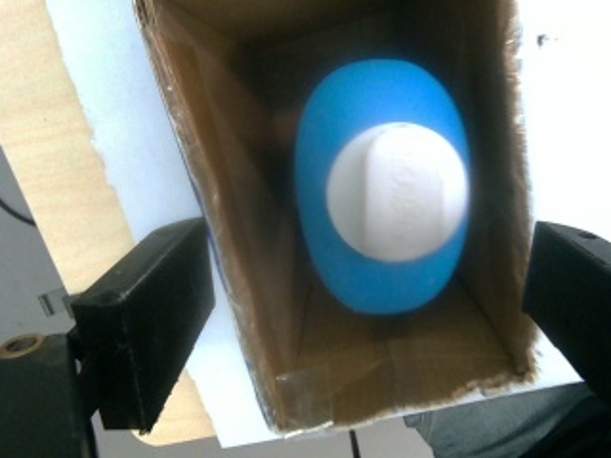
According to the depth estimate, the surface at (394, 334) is 179 millimeters from the camera.
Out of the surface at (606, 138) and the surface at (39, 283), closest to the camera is the surface at (606, 138).
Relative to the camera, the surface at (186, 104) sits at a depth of 124 millimeters.
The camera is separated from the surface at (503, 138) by 121 millimeters.
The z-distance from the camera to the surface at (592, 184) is 273 millimeters.
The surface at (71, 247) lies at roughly 342 millimeters from the camera.
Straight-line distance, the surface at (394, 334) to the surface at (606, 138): 212 millimeters.
